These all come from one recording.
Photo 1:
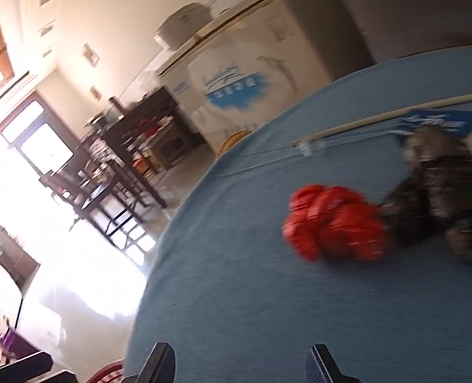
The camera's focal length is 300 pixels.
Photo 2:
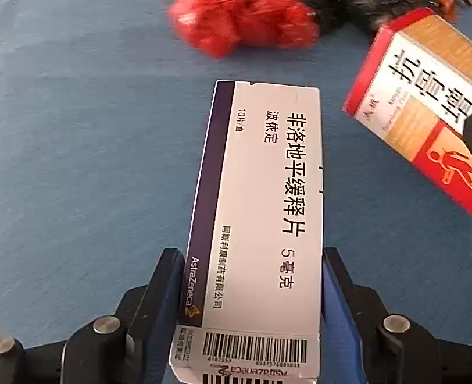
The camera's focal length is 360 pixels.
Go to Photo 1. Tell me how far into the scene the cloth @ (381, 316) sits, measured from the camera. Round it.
Depth: 15 centimeters.

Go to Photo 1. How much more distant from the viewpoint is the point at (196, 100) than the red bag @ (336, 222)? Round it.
Around 144 centimeters, I think.

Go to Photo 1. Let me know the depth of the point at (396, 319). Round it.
Maybe 15 centimeters.

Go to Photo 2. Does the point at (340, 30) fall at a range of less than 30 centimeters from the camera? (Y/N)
Y

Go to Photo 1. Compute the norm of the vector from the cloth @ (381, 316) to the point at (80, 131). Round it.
approx 552 centimeters

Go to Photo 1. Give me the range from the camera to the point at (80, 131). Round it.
About 477 centimeters from the camera.

